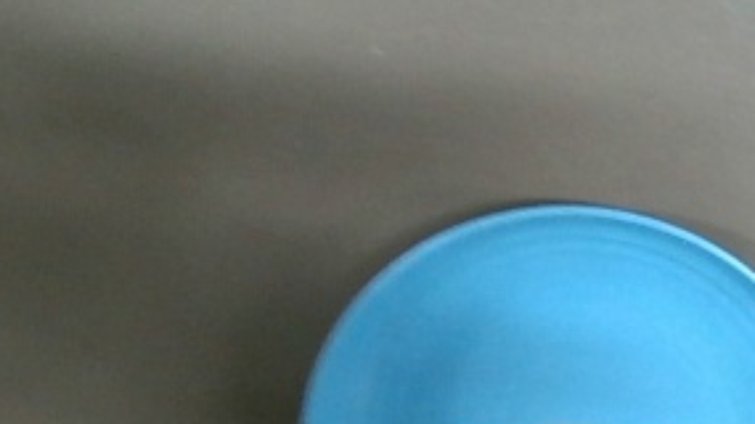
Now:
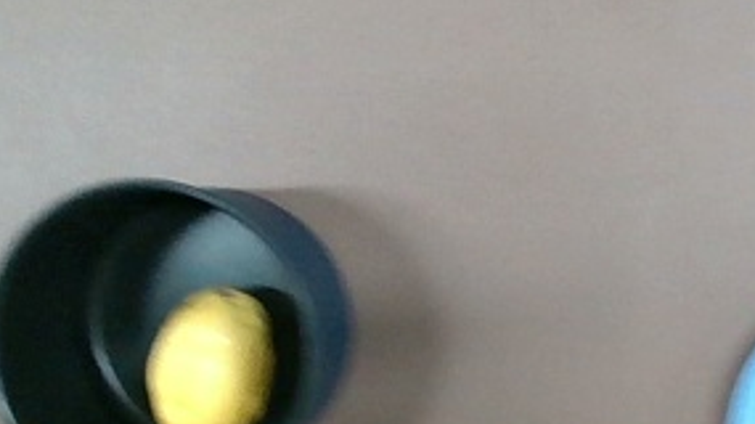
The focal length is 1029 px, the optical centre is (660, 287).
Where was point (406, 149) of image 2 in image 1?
out of view
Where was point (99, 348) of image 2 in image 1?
out of view
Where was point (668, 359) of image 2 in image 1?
[247, 270]
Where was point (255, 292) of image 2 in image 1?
out of view
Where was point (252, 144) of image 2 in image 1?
out of view
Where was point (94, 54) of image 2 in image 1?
out of view
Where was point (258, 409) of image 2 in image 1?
out of view
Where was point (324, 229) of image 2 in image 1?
out of view
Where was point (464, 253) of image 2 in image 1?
out of view
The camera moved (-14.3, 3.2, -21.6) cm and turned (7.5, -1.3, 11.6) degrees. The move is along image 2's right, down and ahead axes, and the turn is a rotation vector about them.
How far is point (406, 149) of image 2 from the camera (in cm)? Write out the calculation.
Match in image 1: out of view, so can't triangulate
Depth by eye: about 58.4 cm
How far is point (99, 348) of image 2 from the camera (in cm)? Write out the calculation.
Match in image 1: out of view, so can't triangulate
Depth by eye: about 60.0 cm
